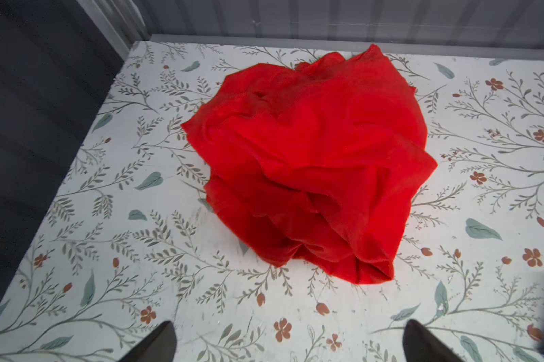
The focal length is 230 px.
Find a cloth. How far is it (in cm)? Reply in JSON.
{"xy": [309, 139], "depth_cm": 17.9}
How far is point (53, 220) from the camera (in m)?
0.26
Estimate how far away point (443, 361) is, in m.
0.07
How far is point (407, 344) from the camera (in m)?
0.09
